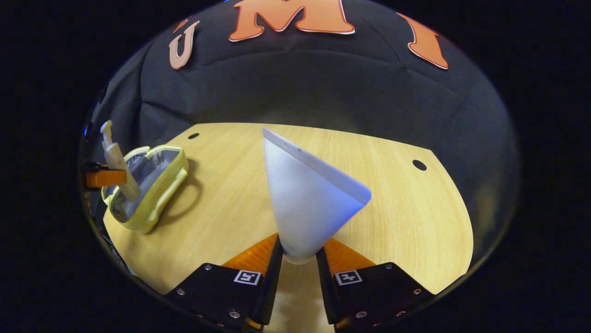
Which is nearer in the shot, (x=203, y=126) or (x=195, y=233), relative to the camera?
(x=195, y=233)

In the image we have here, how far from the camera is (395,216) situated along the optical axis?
225 millimetres

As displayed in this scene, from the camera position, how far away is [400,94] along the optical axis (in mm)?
294

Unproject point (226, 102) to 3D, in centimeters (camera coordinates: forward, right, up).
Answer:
(46.9, -27.3, 29.9)

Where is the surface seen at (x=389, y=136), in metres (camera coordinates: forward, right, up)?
(0.434, 0.330, 0.138)

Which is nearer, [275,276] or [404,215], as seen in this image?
[275,276]

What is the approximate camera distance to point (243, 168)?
0.341 meters

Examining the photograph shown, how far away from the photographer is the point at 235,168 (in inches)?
13.45

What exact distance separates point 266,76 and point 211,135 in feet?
1.053

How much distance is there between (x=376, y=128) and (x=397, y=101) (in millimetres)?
137

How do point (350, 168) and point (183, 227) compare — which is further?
point (350, 168)

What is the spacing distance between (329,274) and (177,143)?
701mm

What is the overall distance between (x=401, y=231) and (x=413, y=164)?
0.257 m

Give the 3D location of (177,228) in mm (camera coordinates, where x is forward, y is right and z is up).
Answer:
(203, -242, -133)

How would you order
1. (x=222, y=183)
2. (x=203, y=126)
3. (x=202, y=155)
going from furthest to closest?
(x=203, y=126) → (x=202, y=155) → (x=222, y=183)

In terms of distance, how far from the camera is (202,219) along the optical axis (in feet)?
0.751

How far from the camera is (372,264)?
7.2 cm

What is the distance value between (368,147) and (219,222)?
44.2 centimetres

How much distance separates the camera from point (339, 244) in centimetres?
11.4

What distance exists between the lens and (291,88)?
385 mm

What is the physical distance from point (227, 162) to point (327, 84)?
0.370 metres

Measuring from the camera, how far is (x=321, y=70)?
1.025ft

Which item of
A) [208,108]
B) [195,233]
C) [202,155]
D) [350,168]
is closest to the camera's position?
[195,233]
